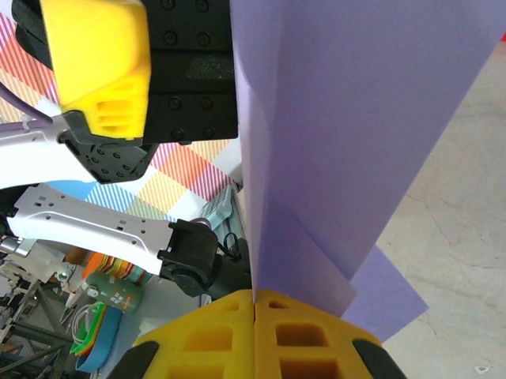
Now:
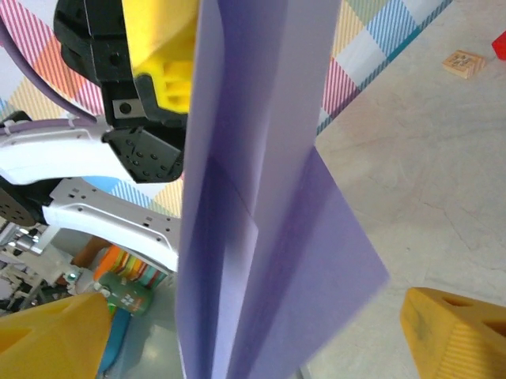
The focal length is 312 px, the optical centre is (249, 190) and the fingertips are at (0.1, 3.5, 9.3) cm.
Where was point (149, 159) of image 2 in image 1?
[111, 158]
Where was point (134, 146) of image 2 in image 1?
[93, 145]
